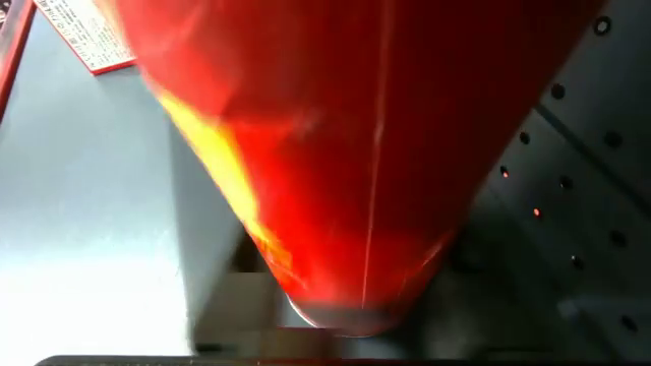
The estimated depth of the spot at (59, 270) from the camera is 7.3 inches.
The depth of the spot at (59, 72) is 11.4 inches.
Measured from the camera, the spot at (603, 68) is 4.1 inches away.
